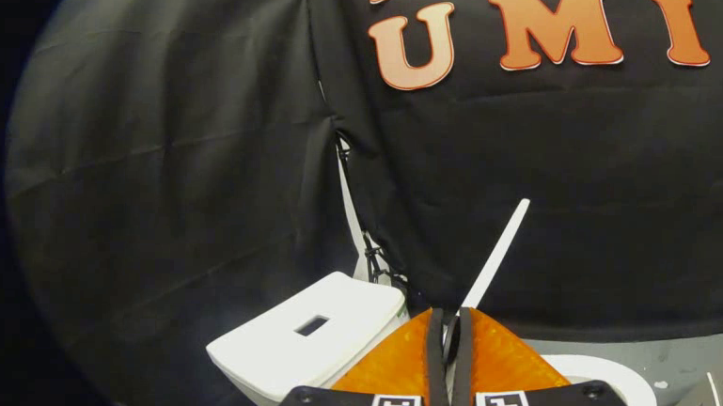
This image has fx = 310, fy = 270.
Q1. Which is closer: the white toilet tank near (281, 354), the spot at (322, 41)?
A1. white toilet tank near (281, 354)

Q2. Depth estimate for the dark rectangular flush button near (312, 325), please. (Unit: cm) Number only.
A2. 49.2

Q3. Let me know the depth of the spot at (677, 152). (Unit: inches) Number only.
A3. 21.6

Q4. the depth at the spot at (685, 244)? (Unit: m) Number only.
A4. 0.594

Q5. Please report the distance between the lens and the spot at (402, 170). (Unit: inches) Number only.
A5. 50.2

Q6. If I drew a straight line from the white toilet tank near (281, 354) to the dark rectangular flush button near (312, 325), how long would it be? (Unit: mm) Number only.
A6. 94

